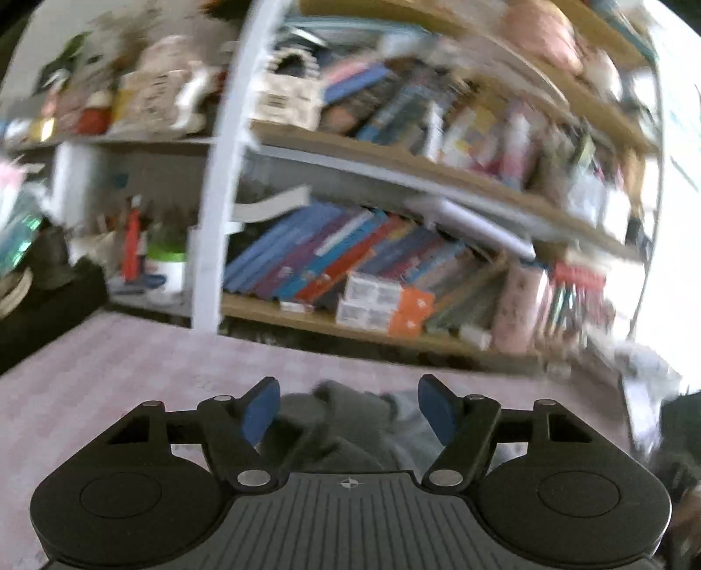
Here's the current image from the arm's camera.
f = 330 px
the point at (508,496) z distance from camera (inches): 2.0
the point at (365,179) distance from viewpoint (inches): 26.3
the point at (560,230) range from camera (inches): 23.4
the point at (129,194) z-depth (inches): 26.4
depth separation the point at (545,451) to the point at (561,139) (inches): 17.1
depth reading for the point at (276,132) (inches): 17.1
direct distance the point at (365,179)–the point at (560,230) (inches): 17.5
